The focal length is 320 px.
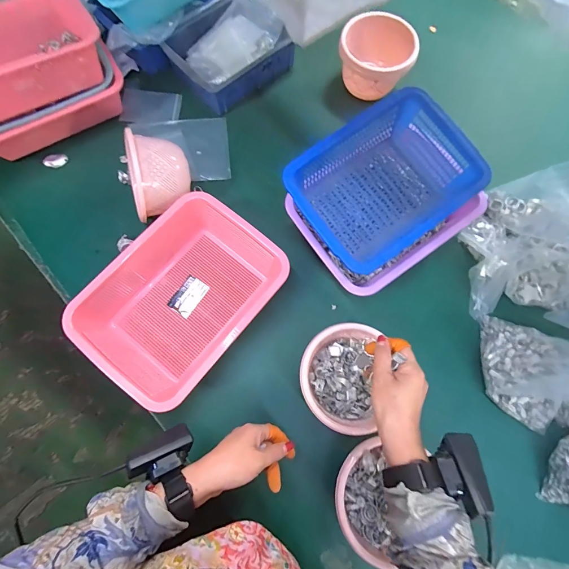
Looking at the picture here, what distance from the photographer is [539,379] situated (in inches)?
19.97

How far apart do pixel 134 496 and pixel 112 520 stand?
2.4cm

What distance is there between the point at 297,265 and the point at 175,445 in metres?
0.34

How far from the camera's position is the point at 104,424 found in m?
1.18

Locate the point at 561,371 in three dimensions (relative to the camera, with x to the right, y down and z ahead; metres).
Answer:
(0.433, 0.136, 0.498)

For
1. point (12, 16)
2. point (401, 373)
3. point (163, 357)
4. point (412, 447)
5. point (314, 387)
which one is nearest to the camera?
point (412, 447)

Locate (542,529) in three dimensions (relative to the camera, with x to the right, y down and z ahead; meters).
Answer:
(0.409, 0.389, 0.506)

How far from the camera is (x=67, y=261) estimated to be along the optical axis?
0.72 m

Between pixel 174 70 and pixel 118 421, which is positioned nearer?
pixel 174 70

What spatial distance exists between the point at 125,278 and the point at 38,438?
104.0 centimetres

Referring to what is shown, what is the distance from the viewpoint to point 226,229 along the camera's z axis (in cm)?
57.0

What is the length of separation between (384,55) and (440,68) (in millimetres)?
234

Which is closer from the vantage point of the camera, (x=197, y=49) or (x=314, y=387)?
(x=314, y=387)

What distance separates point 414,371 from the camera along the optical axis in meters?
0.36

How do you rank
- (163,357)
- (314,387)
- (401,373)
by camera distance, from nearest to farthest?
(401,373), (314,387), (163,357)

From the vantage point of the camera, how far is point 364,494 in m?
0.42

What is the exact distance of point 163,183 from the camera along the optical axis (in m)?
0.52

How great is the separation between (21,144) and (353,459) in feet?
2.52

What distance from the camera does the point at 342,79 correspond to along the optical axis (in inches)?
27.29

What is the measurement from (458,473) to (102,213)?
2.528 ft

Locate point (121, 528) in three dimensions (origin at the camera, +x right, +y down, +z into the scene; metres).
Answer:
(-0.153, 0.229, 0.299)

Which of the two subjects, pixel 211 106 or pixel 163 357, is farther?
pixel 211 106

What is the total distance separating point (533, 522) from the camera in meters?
0.51
